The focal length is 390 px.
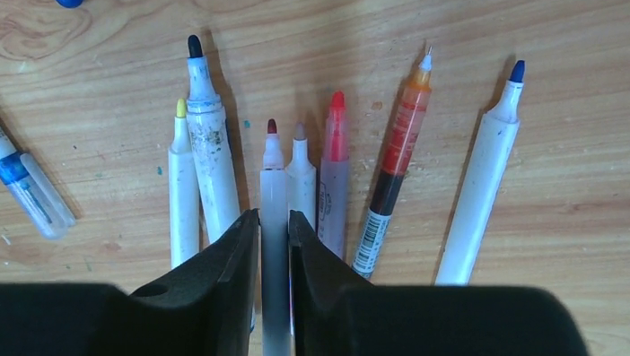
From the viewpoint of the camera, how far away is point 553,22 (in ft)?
0.438

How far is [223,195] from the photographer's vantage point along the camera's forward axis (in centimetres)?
15.4

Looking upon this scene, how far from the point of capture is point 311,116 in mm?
151

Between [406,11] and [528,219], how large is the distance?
3.93 inches

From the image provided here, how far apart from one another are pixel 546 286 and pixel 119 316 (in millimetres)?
193

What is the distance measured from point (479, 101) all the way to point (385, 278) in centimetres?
8.9

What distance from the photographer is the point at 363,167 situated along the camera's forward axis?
15.9 cm

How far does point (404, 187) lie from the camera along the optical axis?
16.3 cm

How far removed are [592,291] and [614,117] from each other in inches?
3.24

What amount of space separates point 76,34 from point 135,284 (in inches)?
4.81

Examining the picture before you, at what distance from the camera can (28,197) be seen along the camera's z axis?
162 mm

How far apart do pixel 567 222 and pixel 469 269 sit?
0.044 metres

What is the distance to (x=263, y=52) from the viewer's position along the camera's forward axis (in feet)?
0.463

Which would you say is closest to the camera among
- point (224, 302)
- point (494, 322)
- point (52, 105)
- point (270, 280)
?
point (494, 322)

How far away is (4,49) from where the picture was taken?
5.66 inches

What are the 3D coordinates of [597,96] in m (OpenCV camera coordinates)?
(0.101, -0.029, 0.144)

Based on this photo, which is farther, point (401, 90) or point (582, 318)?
point (582, 318)

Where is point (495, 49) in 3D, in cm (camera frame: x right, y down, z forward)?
(6.3, -4.5, 13.8)

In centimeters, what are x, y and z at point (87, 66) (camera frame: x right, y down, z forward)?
(-9.0, -4.4, 14.6)

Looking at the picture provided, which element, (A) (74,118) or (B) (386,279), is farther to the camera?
(B) (386,279)

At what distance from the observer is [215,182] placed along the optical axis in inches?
5.92

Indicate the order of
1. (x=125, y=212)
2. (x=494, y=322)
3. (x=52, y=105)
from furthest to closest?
(x=125, y=212) → (x=52, y=105) → (x=494, y=322)

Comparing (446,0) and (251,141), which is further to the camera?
(251,141)
